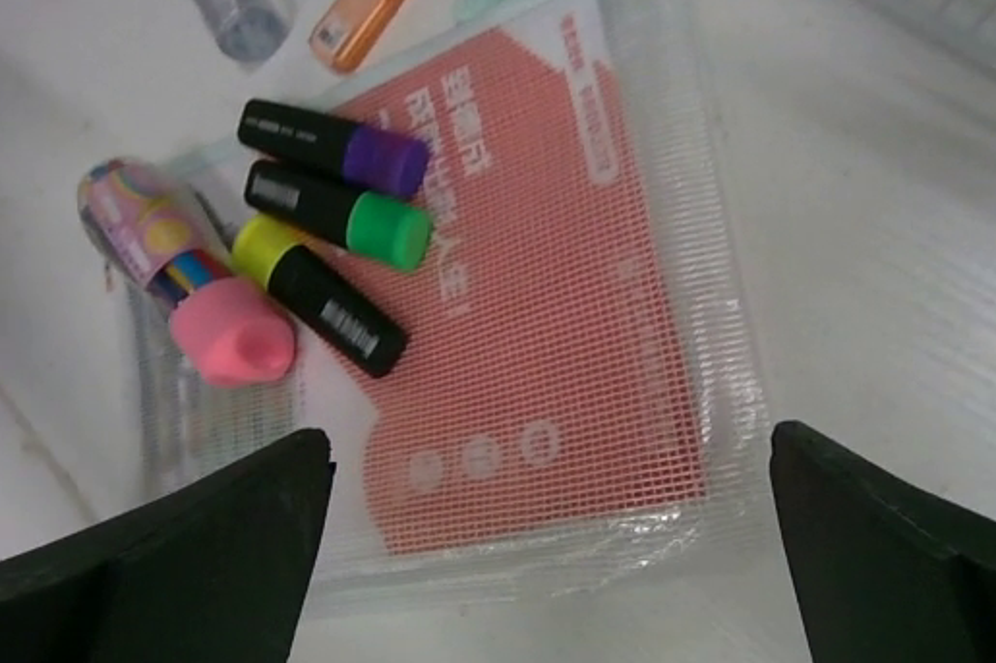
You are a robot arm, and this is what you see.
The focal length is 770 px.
Along the gripper's pointing direction, would the green highlighter near <385, 230> lie beyond a 0.3 meters advance? Answer yes or no.
no
Sideways adjustment for the green highlighter near <385, 230>? (Unit: metres)
left: 0.072 meters
Which way is the purple highlighter near <385, 163> from the fingertips, left or right, and how far? (Unit: metres)
left: 0.073 meters
What's the forward offset of the purple highlighter near <385, 163> from the fingertips along the tool axis? (Unit: metres)
0.180 meters
